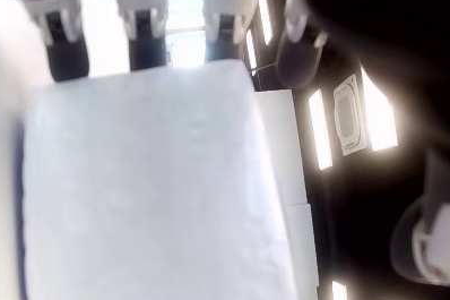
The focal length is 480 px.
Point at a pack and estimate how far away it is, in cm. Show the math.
Position in the image: (159, 256)
Edges: (25, 275), (288, 242)
Size in pixels = √((288 − 25)² + (275 − 242)²) = 265 px
Actual size ≈ 6.5 cm
Distance from the camera = focal length × actual size ÷ size in pixels = 480 × 6.5 ÷ 265 = 11.8 cm
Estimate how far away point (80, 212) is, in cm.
11.3
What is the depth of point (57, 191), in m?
0.114
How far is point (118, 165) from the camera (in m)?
0.116
